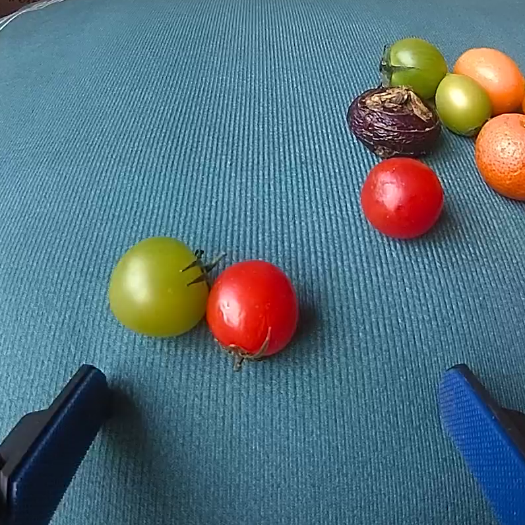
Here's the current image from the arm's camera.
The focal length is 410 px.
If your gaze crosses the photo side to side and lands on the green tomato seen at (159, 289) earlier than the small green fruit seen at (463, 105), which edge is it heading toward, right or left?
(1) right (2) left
(1) right
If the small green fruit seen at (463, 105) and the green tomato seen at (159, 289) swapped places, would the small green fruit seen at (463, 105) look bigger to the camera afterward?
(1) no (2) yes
(2) yes
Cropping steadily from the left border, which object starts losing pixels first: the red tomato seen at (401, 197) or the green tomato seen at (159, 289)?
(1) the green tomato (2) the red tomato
(1) the green tomato
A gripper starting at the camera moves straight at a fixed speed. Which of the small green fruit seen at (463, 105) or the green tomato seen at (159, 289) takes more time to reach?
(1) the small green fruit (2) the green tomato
(1) the small green fruit
